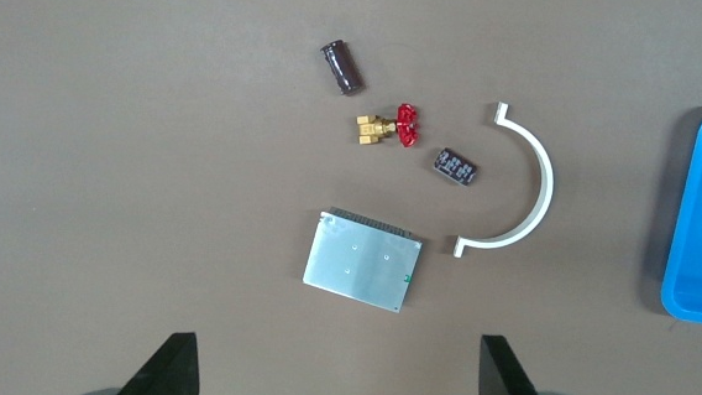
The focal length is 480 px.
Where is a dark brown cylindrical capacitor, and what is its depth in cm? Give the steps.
Location: (335, 51)
Edge pixels: (331, 42), (355, 93)
Size in pixels = sqrt((355 - 331)**2 + (93 - 42)**2) = 56 px
Real size ~ 6.6 cm
Distance = focal length * real size / size in pixels = 480 * 6.6 / 56 = 56.6 cm
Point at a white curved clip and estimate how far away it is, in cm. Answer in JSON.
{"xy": [533, 218], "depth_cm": 58.7}
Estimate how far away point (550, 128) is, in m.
0.587
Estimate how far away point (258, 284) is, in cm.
65.9
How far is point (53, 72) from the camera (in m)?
0.635
